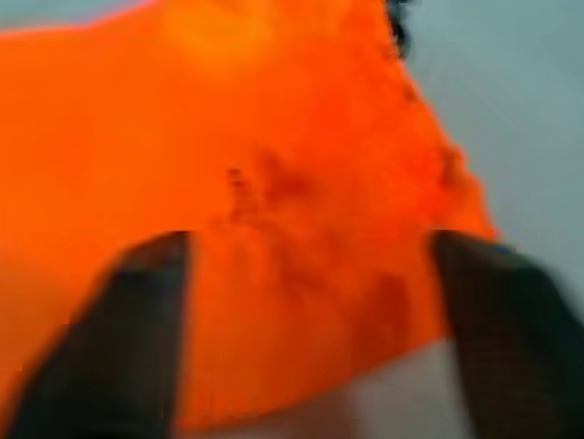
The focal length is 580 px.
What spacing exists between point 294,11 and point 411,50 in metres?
0.051

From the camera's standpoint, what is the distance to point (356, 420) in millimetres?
113

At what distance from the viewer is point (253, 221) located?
0.133 m

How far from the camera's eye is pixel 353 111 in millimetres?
135

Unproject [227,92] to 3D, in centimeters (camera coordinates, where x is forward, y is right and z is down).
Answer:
(14.8, -1.7, -3.3)

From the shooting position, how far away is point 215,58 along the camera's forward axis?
0.152m

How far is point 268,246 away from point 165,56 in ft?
0.205

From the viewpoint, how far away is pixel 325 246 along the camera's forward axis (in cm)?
12.8

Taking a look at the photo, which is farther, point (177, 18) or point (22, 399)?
point (177, 18)

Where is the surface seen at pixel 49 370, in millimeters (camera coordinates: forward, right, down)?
(67, -29, 18)

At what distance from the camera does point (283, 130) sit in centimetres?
13.9

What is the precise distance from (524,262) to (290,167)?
65 mm

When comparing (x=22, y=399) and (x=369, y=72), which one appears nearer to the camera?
(x=22, y=399)

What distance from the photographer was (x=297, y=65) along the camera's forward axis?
147 mm

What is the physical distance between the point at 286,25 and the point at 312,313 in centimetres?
7.8

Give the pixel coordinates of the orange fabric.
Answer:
(83,148)

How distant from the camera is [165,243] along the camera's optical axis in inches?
3.91
